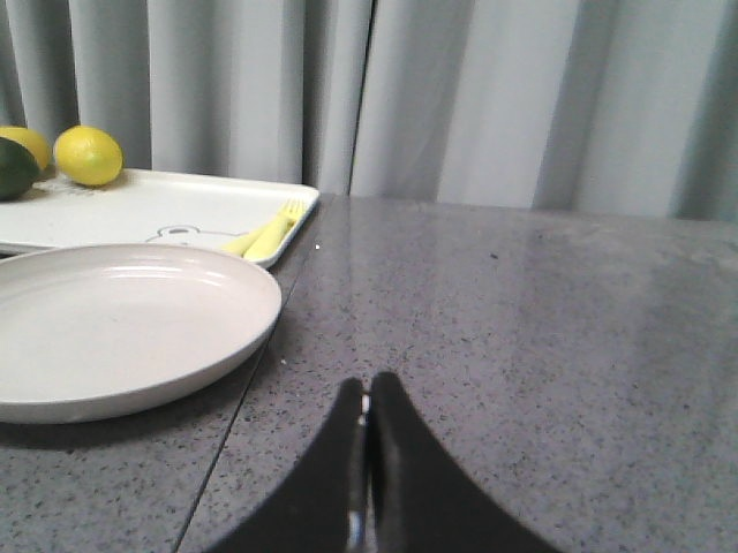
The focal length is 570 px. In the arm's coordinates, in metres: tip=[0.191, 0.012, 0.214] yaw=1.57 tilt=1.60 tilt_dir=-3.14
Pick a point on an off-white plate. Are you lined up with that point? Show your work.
Off-white plate: pixel (119, 328)
Where the gripper would land, going straight down: below the picture
Offset right in the picture ≈ -0.154 m
Offset up in the picture ≈ 0.215 m
Picture right, in the arm's axes = (cos(yaw), sin(yaw)) = (cos(1.57), sin(1.57)) = (0.001, 1.000)
Picture up, in the arm's axes = (-sin(yaw), cos(yaw)) = (-1.000, 0.001)
Move = offset right * picture right + offset up * picture up = -0.154 * (0.001, 1.000) + 0.215 * (-1.000, 0.001) = (-0.215, -0.154) m
Target = tip + move = (0.191, 0.012) + (-0.215, -0.154) = (-0.024, -0.142) m
Length of the move = sqrt((-0.215)^2 + (-0.154)^2) = 0.264 m
Lined up (within 0.02 m)? 0.264 >= 0.02, so no
